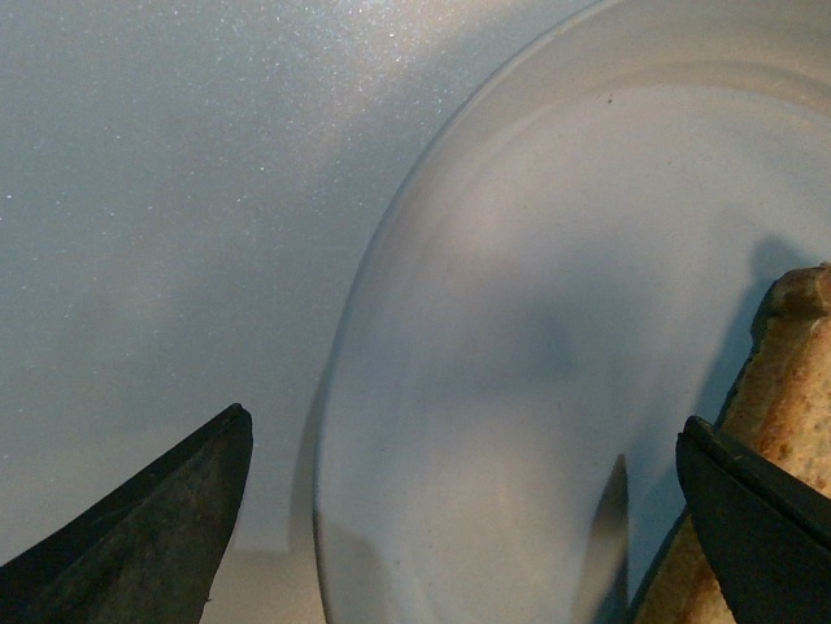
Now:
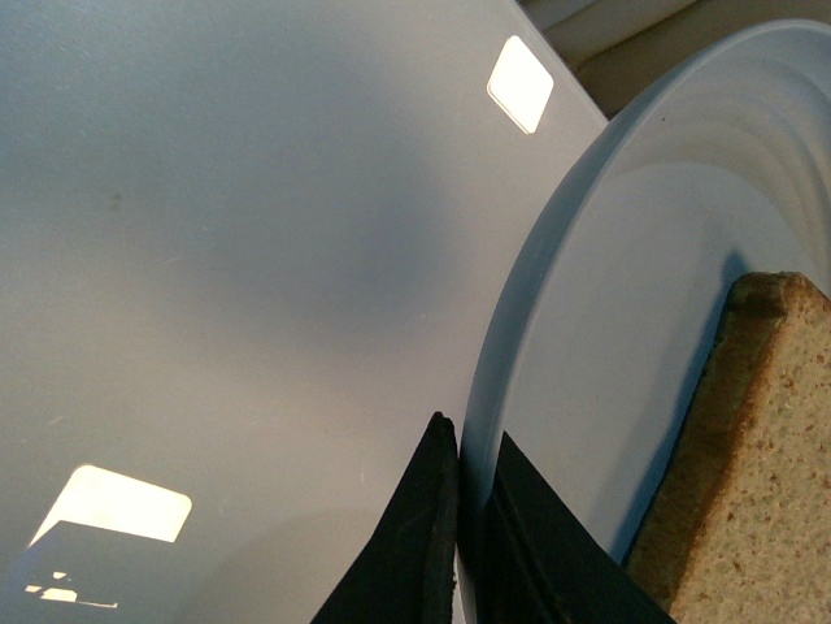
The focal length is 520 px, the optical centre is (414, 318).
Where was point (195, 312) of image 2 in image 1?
out of view
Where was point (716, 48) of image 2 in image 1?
moved
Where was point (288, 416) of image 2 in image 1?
out of view
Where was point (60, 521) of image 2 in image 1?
out of view
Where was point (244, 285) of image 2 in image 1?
out of view
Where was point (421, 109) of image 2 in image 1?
out of view
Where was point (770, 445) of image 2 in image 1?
moved
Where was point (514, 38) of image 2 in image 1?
out of view
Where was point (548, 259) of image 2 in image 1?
moved
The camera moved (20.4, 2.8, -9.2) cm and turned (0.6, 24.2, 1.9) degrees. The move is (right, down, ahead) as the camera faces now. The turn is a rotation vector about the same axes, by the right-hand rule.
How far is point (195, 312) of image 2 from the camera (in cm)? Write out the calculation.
Same point in image 1: out of view, so can't triangulate
Depth by eye ~ 30.0 cm
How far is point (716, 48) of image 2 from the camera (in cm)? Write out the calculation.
Same point in image 1: it moved, so can't triangulate
Depth by eye ~ 10.7 cm
